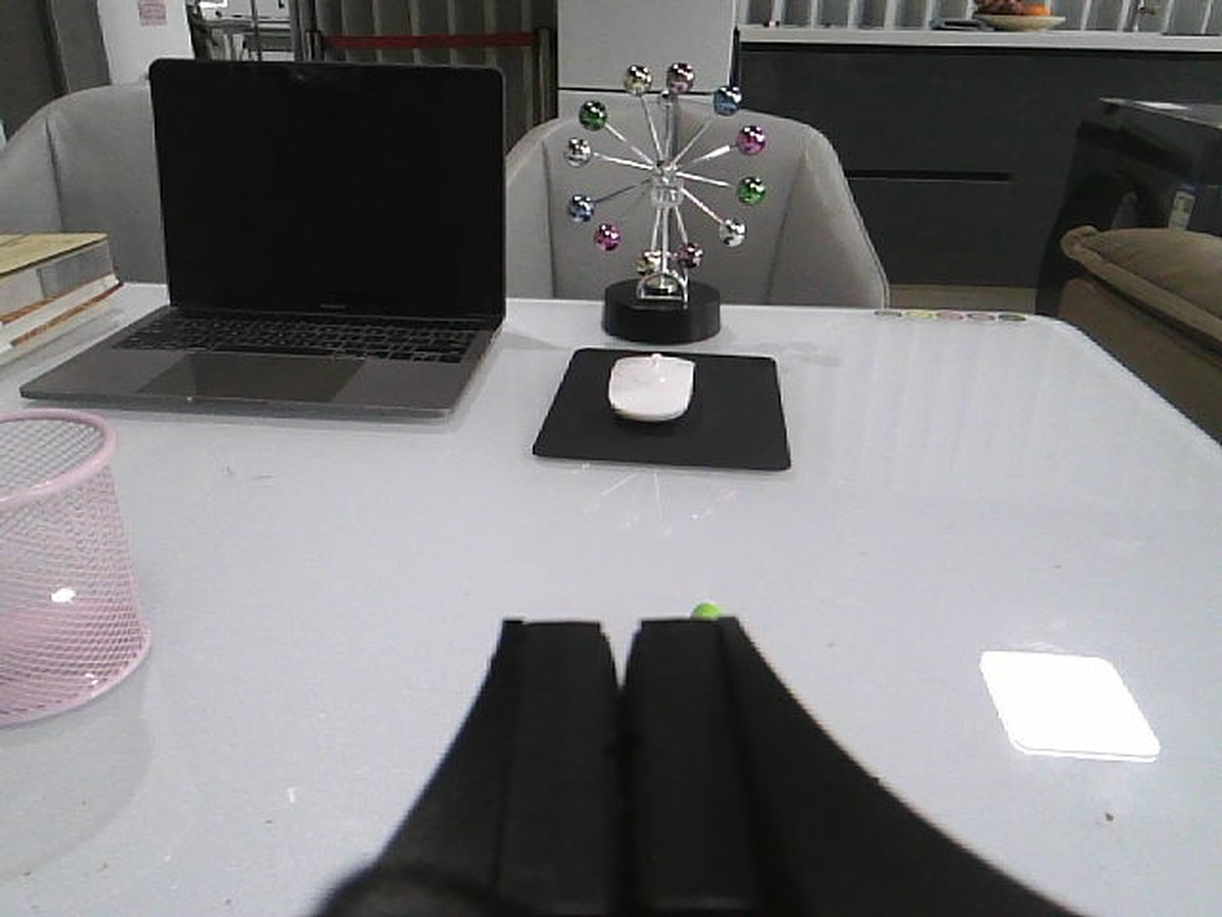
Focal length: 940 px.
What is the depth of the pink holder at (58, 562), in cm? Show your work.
True span ~ 12.0 cm
Opposite edges: (75, 415), (75, 707)
Span in the image = 707 - 415 = 292 px
Distance from the camera = focal length * true span / span in the image = 940 * 12.0 / 292 = 38.6 cm
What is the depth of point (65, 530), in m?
0.36
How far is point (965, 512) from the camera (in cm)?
53.5
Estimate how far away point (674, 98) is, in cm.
76.6
